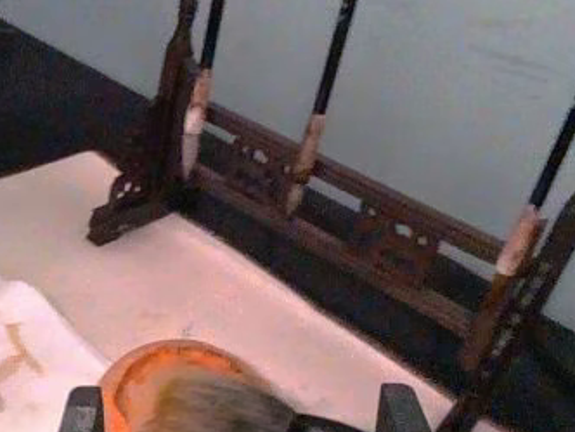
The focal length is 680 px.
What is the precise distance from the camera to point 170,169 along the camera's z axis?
0.459m

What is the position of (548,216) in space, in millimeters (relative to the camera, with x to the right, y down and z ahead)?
(180, 0, 499)

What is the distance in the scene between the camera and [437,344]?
449 mm

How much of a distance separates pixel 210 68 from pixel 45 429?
0.226 metres

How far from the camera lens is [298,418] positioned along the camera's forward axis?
0.968 feet

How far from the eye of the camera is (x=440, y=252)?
55.5cm

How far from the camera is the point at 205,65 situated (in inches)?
16.26

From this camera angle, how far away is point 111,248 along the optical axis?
46.1cm

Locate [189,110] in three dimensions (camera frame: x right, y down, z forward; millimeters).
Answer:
(-62, -67, 427)

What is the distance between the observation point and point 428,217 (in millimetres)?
373

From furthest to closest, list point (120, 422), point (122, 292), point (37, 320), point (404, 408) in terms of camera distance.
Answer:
point (122, 292) → point (37, 320) → point (120, 422) → point (404, 408)

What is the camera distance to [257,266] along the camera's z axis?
18.72 inches

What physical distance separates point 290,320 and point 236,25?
29.7cm

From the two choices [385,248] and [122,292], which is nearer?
[385,248]

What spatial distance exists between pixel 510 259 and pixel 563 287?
188 millimetres

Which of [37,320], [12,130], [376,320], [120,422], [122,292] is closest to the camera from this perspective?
[120,422]

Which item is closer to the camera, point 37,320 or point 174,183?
point 37,320

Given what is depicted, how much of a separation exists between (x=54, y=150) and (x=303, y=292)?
254 millimetres

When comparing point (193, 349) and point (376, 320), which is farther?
point (376, 320)

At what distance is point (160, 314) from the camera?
1.359ft

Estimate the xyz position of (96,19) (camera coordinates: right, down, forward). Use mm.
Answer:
(-210, -216, 725)

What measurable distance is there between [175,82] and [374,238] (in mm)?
161

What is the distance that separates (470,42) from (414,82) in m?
0.051
